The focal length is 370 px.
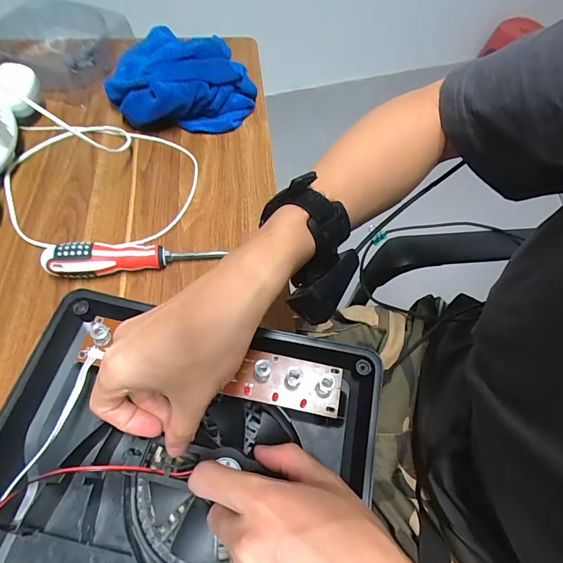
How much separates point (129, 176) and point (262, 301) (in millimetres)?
335

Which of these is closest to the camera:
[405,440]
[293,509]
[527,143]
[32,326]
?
[293,509]

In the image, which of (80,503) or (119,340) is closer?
(119,340)

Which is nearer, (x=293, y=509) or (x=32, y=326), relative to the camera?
(x=293, y=509)

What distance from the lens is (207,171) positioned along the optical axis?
479 millimetres

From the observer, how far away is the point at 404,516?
16.88 inches

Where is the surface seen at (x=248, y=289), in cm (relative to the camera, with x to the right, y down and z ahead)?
(-2.0, 0.5, 22.1)

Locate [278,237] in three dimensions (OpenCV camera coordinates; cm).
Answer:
(-0.2, -2.8, 23.5)

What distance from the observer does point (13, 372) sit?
34.0cm

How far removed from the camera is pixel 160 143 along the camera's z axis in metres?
0.503

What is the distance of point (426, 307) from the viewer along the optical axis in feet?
1.803

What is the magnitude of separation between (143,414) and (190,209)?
0.260 metres

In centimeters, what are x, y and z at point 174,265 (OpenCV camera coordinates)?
(-11.7, -1.7, 40.2)

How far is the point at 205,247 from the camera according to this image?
16.49 inches

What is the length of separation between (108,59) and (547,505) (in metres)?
0.788

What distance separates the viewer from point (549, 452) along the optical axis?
27.2cm

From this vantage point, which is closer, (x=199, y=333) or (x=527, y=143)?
(x=199, y=333)

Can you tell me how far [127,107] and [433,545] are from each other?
63.9cm

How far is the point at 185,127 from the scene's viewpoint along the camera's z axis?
0.513 metres

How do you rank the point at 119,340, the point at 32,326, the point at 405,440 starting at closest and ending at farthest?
the point at 119,340, the point at 32,326, the point at 405,440

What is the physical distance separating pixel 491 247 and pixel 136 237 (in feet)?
1.595

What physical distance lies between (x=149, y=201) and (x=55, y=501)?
314 millimetres

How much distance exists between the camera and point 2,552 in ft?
0.856
